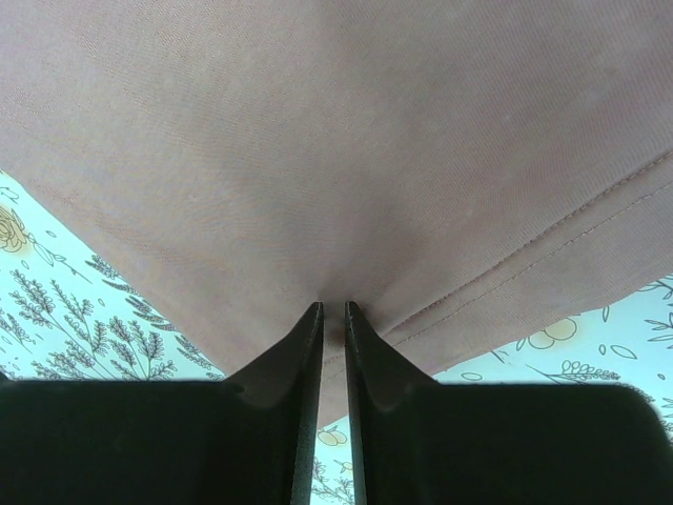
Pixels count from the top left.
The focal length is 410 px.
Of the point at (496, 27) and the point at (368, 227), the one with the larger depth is the point at (368, 227).
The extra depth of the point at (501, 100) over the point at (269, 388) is 3.3 cm.
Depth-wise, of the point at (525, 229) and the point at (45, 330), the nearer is the point at (525, 229).
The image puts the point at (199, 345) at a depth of 18.6 cm.
